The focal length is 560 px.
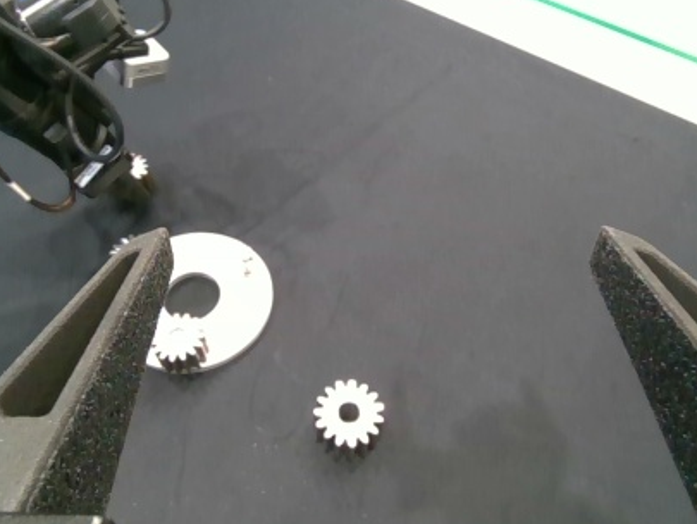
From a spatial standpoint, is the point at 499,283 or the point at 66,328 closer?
the point at 66,328

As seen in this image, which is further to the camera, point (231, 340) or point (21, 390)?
point (231, 340)

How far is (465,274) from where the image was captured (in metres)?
0.513

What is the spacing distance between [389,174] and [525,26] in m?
0.346

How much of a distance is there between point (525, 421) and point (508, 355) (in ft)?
0.183

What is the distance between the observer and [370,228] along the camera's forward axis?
1.773 ft

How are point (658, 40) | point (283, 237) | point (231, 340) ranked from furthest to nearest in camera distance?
1. point (658, 40)
2. point (283, 237)
3. point (231, 340)

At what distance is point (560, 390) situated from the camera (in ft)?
1.483

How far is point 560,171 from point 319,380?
1.120 feet

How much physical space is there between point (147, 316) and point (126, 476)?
13.84 inches

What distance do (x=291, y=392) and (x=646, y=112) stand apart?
515 millimetres

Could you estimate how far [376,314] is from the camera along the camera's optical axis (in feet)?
1.593

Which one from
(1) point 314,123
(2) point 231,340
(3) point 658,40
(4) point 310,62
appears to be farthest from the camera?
(3) point 658,40

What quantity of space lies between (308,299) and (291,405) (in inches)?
3.88

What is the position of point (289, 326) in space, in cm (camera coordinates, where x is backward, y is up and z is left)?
(-47.6, -5.5, 5.0)

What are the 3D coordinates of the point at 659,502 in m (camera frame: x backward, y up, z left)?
(-0.404, -0.174, -0.224)

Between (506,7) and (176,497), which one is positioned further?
(506,7)

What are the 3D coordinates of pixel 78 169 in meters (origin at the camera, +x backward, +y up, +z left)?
(-0.459, 0.077, 0.226)

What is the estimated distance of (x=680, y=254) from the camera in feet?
1.750

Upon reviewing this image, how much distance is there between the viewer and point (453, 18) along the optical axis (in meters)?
0.764

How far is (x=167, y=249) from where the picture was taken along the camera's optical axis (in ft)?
0.399

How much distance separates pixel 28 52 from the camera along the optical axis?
0.371 m

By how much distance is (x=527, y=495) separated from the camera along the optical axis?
0.404 metres
